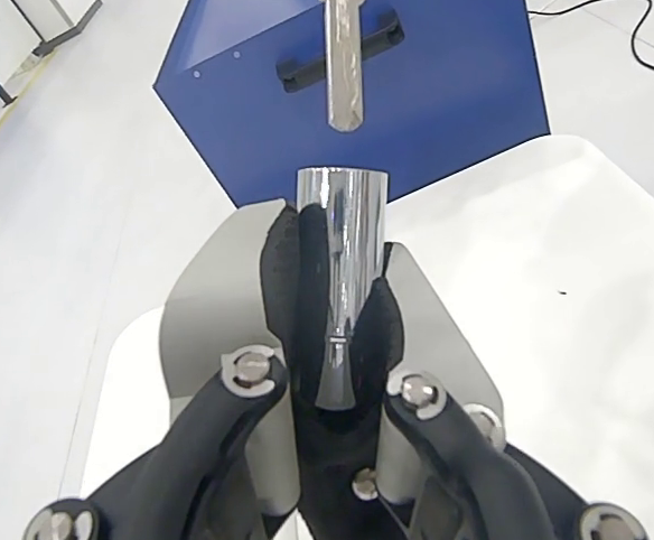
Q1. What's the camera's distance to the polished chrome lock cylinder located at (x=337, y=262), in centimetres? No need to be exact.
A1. 11 centimeters

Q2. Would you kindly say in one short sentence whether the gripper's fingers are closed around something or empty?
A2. The gripper's fingers are closed around a shiny cylindrical object.

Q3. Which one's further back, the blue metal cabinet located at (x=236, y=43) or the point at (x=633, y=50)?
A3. The point at (x=633, y=50)

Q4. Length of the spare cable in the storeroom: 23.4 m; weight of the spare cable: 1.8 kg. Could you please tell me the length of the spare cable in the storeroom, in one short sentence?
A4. The spare cable in the storeroom is 23.4 m long.

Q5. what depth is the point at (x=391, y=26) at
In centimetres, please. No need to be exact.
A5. 55 centimeters

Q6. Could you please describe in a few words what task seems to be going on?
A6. Gripping and handling a shiny cylinder

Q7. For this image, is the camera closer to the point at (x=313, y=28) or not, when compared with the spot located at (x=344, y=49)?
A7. No

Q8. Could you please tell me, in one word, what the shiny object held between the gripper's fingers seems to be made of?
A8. Metal

